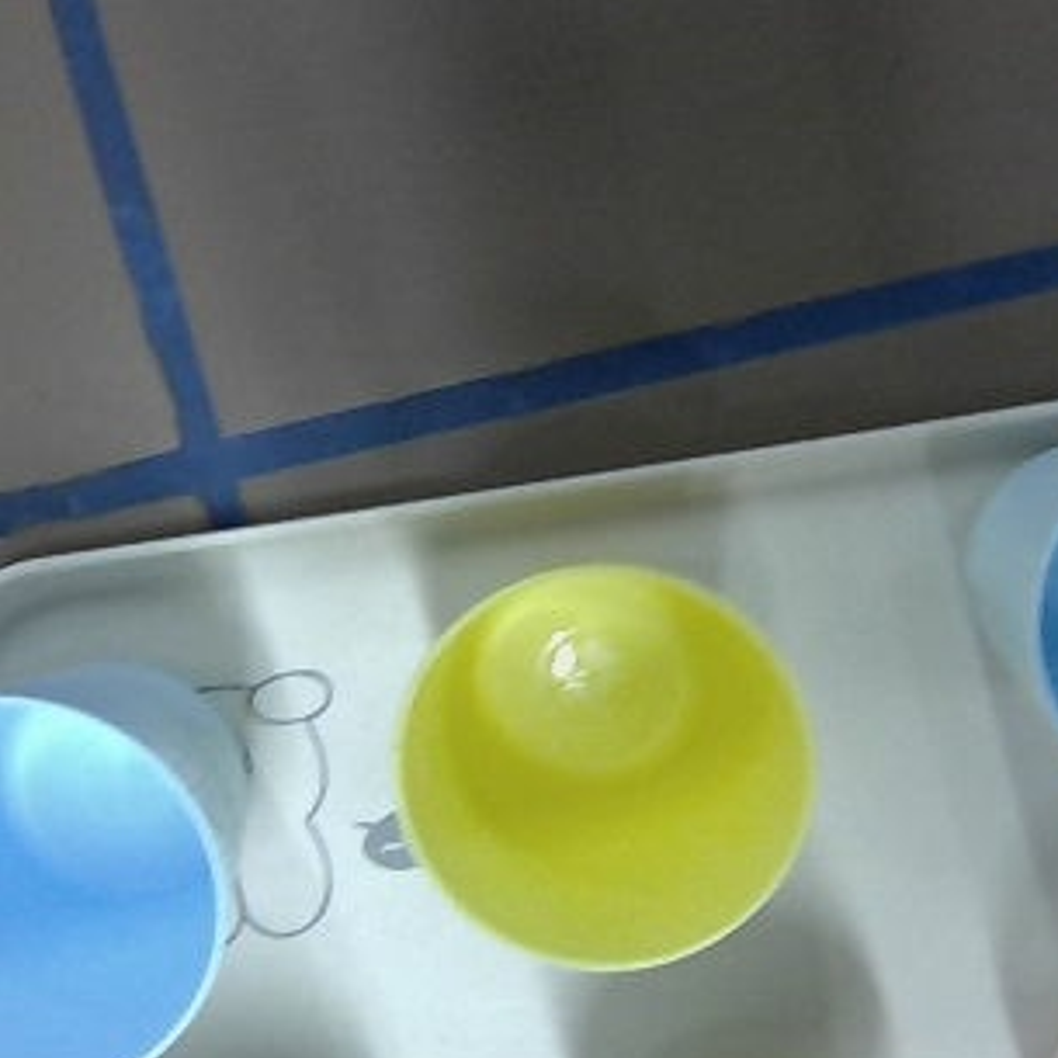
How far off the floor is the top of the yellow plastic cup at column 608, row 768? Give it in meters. 0.080
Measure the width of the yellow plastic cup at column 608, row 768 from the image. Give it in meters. 0.079
